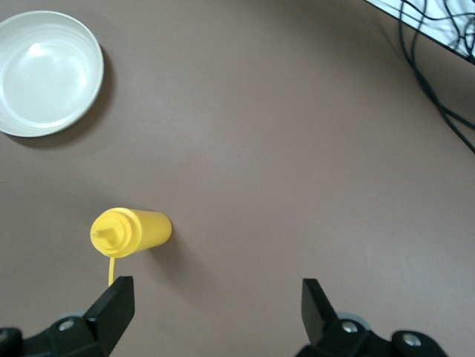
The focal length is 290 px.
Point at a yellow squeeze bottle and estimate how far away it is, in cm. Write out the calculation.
Location: (122, 232)
Edge pixels: (107, 210), (138, 251)
Apparent size = √((138 - 107)² + (251 - 210)²) = 51 px
Actual size ≈ 5.0 cm
Depth = focal length × actual size / apparent size = 290 × 5.0 / 51 = 28.4 cm
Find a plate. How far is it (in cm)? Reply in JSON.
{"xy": [52, 61], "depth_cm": 44.3}
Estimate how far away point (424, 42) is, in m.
0.44
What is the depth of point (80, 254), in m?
0.40
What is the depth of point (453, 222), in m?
0.40
